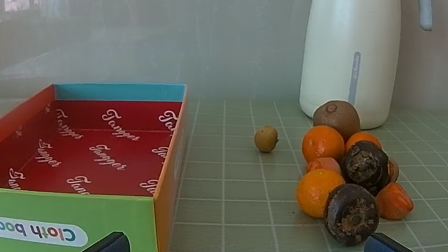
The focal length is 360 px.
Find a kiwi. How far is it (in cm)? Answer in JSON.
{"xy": [336, 114], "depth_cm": 35.2}
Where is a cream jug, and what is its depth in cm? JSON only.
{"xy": [352, 34], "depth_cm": 40.3}
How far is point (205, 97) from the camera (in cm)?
55.8
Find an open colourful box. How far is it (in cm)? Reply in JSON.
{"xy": [57, 202], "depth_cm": 17.1}
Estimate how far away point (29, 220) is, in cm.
17.6
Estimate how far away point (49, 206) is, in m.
0.172
